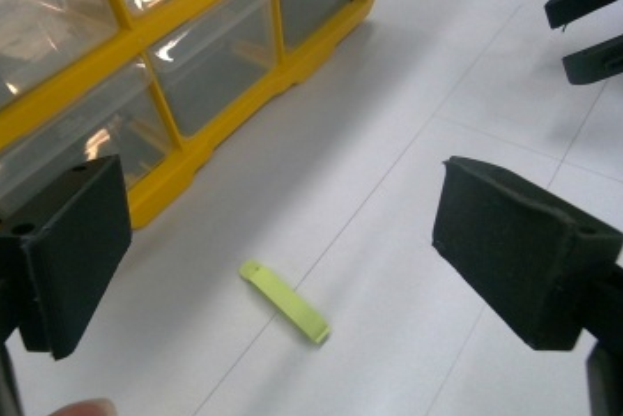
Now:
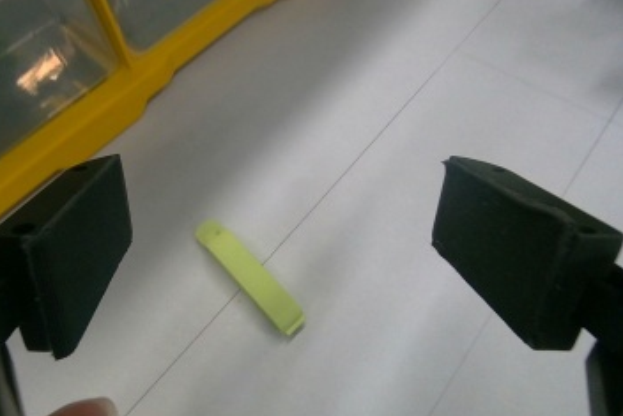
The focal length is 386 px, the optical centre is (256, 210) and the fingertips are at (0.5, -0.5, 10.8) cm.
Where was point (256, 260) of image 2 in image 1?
[288, 287]
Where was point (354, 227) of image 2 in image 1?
[364, 258]
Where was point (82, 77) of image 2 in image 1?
[146, 159]
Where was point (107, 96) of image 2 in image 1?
[165, 172]
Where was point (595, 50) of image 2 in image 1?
[543, 107]
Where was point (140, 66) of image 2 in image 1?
[189, 147]
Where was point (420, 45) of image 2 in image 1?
[404, 114]
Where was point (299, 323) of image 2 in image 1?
[325, 333]
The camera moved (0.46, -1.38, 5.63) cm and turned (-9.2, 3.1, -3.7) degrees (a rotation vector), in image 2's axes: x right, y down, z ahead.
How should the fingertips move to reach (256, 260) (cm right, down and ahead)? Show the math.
In image 1: (288, 287)
Lens distortion: small
Without the rotation = (288, 287) rotated by (9.2, -3.1, 3.7) degrees = (264, 225)
Shift in y = 225 − 260 = -35 px
Pixels from centre = 225 − 210 = 15 px
Depth = (focal length × move down − pixels from centre × move ahead) ÷ shift = (386 × (-1.38) − 15 × 5.63) ÷ (-35) = (-532.68 − 84.45) ÷ (-35) = -617.13 ÷ (-35) = 17.6 cm
Right of the camera = (x − centre x) × depth ÷ focal length = (256 − 256) × 17.6 ÷ 386 = 0.0 cm
Down from the camera = (y − centre y) × depth ÷ focal length = (260 − 210) × 17.6 ÷ 386 = 2.3 cm
From the fingertips = (right, down, depth) − fingertips = (0.0, 2.3, 17.6) − (0.5, -0.5, 10.8) = (-0.5, 2.8, 6.8) cm
Between the fingers? no
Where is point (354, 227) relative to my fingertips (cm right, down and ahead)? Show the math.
In image 1: (364, 258)
Lens distortion: small
Without the rotation = (364, 258) rotated by (9.2, -3.1, 3.7) degrees = (340, 202)
Shift in y = 202 − 227 = -25 px
Pixels from centre = 202 − 210 = -8 px
Depth = (focal length × move down − pixels from centre × move ahead) ÷ shift = (386 × (-1.38) − (-8) × 5.63) ÷ (-25) = (-532.68 − (-45.04)) ÷ (-25) = -487.64 ÷ (-25) = 19.5 cm
Right of the camera = (x − centre x) × depth ÷ focal length = (354 − 256) × 19.5 ÷ 386 = 5.0 cm
Down from the camera = (y − centre y) × depth ÷ focal length = (227 − 210) × 19.5 ÷ 386 = 0.9 cm
From the fingertips = (right, down, depth) − fingertips = (5.0, 0.9, 19.5) − (0.5, -0.5, 10.8) = (4.5, 1.4, 8.7) cm
Between the fingers? no
